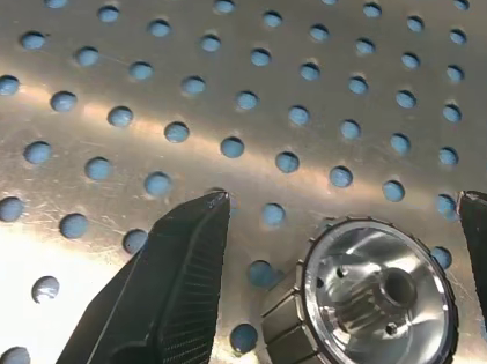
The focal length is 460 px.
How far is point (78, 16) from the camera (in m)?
0.157
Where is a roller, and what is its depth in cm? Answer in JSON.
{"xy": [363, 311], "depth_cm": 9.7}
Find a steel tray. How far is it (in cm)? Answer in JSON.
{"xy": [274, 51], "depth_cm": 16.6}
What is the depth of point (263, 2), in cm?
17.4
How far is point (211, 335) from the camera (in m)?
0.082
